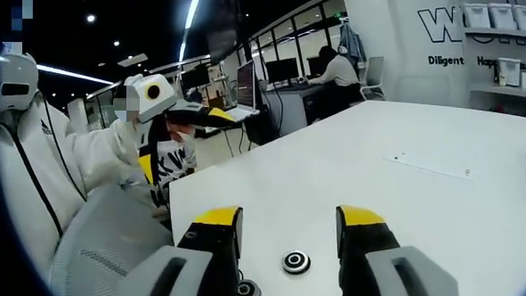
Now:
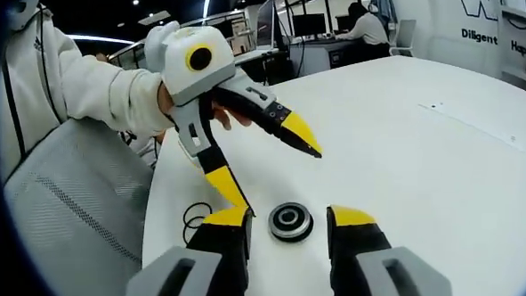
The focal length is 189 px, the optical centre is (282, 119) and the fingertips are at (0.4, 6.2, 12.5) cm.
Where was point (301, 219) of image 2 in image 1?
[302, 260]
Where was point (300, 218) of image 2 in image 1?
[302, 260]
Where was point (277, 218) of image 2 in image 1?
[287, 260]
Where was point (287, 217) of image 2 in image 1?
[294, 259]
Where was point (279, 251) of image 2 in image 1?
[289, 281]
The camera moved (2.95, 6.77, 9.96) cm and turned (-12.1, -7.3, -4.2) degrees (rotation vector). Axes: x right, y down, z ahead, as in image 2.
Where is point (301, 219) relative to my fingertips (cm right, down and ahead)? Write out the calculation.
Match in image 1: (302, 260)
Lens distortion: noticeable, but triangulation still works here
Corrected for the turn = (302, 260) rotated by (12.1, 7.3, 4.2) degrees = (315, 209)
Parallax in x = 315 - 301 = 14 px
Pixels from centre = 315 - 282 = 33 px
Depth = (focal length * move right - pixels from centre * move ahead) / parallax = (189 * 2.95 - 33 * 9.96) / 14 = (557.55 - 328.68) / 14 = 228.87 / 14 = 16.3 cm
Right of the camera ≈ 1.8 cm
Down from the camera ≈ 9.7 cm
From the fingertips = (right, down, depth) - fingertips = (1.8, 9.7, 16.3) - (0.4, 6.2, 12.5) = (1.4, 3.5, 3.8) cm
Between the fingers? no
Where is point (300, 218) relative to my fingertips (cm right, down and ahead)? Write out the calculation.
Match in image 1: (302, 260)
Lens distortion: noticeable, but triangulation still works here
Corrected for the turn = (302, 260) rotated by (12.1, 7.3, 4.2) degrees = (315, 209)
Parallax in x = 315 - 300 = 15 px
Pixels from centre = 315 - 282 = 33 px
Depth = (focal length * move right - pixels from centre * move ahead) / parallax = (189 * 2.95 - 33 * 9.96) / 15 = (557.55 - 328.68) / 15 = 228.87 / 15 = 15.3 cm
Right of the camera ≈ 1.6 cm
Down from the camera ≈ 9.0 cm
From the fingertips = (right, down, depth) - fingertips = (1.6, 9.0, 15.3) - (0.4, 6.2, 12.5) = (1.2, 2.8, 2.8) cm
Between the fingers? no
